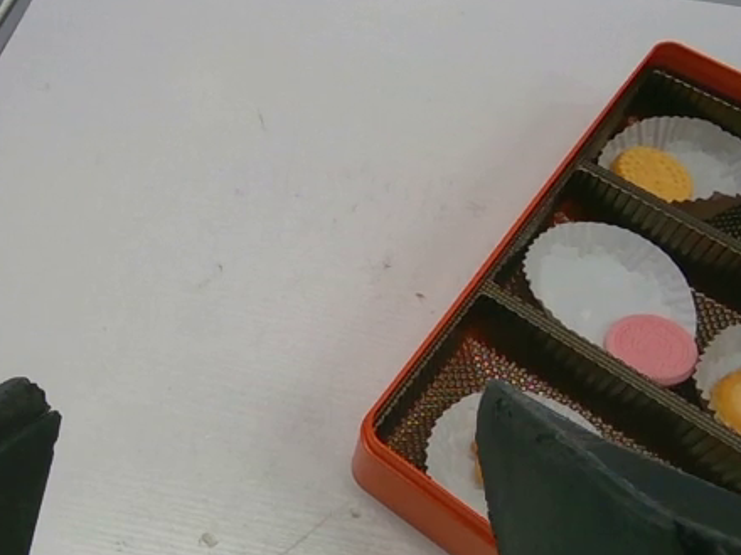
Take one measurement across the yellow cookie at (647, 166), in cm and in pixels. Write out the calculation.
Physical size: about 4.7 cm
Edge pixels: (622, 153), (693, 191)
Size in pixels = sqrt((693 - 622)^2 + (191 - 153)^2) = 81 px
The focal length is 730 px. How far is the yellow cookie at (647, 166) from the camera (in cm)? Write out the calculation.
Distance = focal length * physical size / size in pixels = 730 * 4.7 / 81 = 42.4 cm
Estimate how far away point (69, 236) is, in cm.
43.4
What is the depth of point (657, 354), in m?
0.376
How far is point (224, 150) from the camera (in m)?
0.467
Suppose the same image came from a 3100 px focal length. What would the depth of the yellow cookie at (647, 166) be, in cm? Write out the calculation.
Distance = focal length * physical size / size in pixels = 3100 * 4.7 / 81 = 179.9 cm
